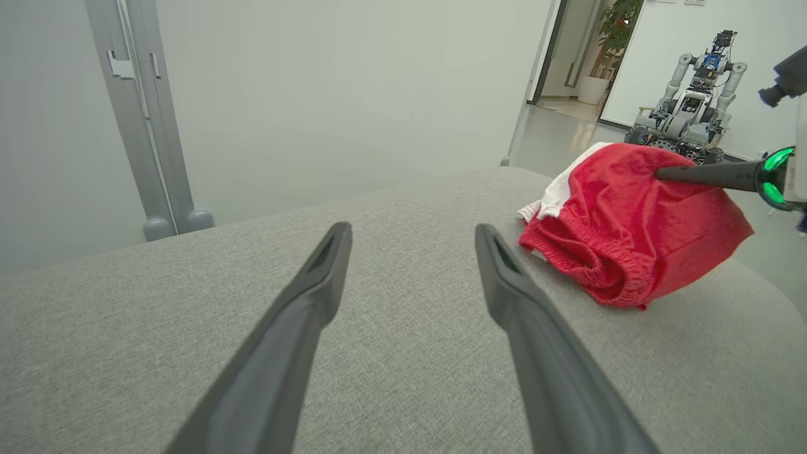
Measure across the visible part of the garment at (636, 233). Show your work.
Physical size ~ 15.3 cm
Edges: (572, 162), (684, 286)
Size in the image = sqrt((684 - 572)**2 + (286 - 162)**2) = 167 px
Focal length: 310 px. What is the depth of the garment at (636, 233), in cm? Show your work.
Depth = focal length * physical size / size in the image = 310 * 15.3 / 167 = 28.4 cm
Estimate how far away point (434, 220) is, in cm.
36.7
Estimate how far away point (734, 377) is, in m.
0.231
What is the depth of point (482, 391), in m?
0.186
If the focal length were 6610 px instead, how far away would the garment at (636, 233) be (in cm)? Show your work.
Depth = focal length * physical size / size in the image = 6610 * 15.3 / 167 = 605.6 cm
